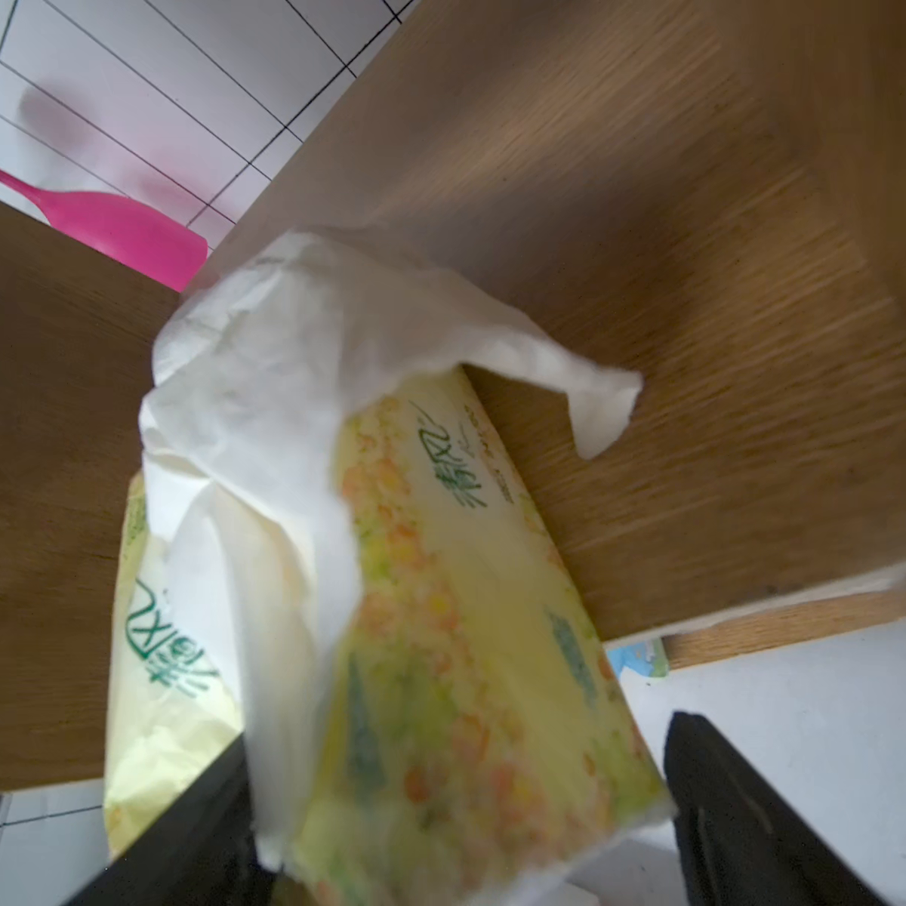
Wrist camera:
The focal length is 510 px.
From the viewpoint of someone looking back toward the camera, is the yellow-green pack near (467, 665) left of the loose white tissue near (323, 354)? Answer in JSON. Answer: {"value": "yes"}
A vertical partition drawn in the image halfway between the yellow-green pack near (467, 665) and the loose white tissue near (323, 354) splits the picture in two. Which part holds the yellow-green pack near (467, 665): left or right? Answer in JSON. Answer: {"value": "right"}
